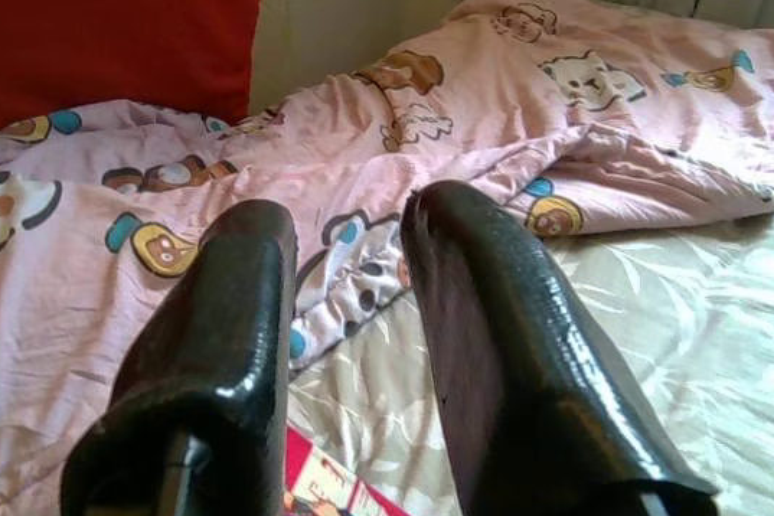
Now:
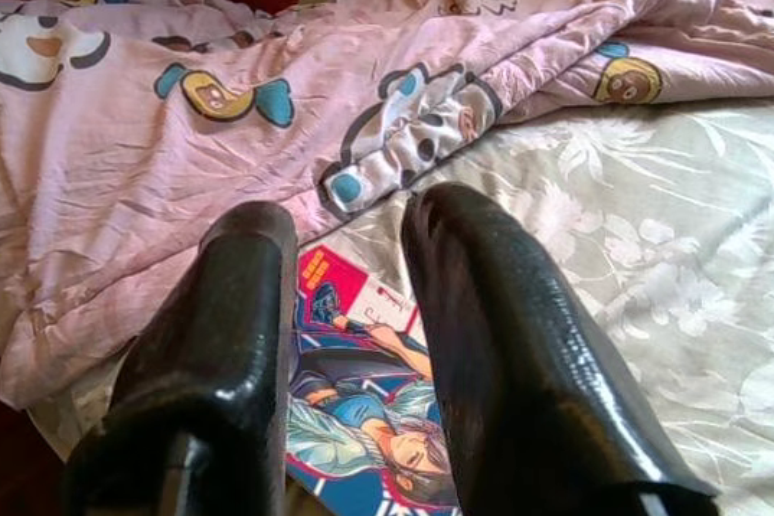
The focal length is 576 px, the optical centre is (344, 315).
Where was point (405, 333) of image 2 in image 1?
[347, 511]
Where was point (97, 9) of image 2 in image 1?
[48, 145]
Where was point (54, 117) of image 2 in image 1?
[6, 284]
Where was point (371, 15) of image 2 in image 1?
[317, 136]
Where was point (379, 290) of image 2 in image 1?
[323, 462]
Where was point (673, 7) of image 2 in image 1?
[591, 147]
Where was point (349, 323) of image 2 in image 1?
[295, 501]
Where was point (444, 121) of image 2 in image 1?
[384, 270]
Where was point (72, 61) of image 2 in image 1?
[24, 223]
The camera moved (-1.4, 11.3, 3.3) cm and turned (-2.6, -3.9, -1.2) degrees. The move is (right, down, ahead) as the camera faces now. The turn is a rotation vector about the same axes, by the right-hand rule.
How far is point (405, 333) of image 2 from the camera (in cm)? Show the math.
Match in image 1: (347, 511)
Lens distortion: small
Corrected for the turn = (347, 511) rotated by (2.6, 3.9, 1.2) degrees = (382, 483)
Disparity in y = 483 - 333 = 150 px
Pixels from centre = 483 - 315 = 168 px
Depth = (focal length * move down - pixels from centre * move ahead) / disparity = (576 * 11.3 - 168 * 3.3) / 150 = (6508.8 - 554.4) / 150 = 5954.4 / 150 = 39.7 cm
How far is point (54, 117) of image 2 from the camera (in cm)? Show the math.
Match in image 1: (6, 284)
Lens distortion: small
Corrected for the turn = (6, 284) rotated by (2.6, 3.9, 1.2) degrees = (57, 253)
Disparity in y = 253 - 117 = 136 px
Pixels from centre = 253 - 315 = -62 px
Depth = (focal length * move down - pixels from centre * move ahead) / disparity = (576 * 11.3 - (-62) * 3.3) / 136 = (6508.8 - (-204.6)) / 136 = 6713.4 / 136 = 49.4 cm
